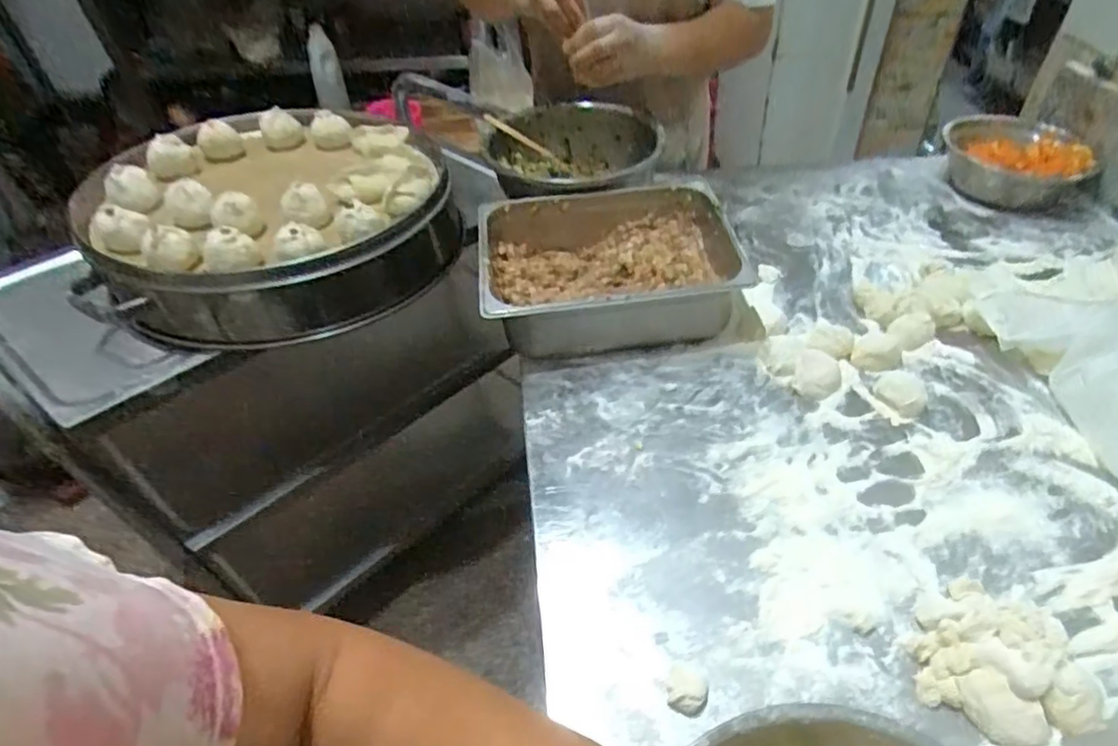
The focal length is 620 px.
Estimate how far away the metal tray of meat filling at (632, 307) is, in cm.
81.6
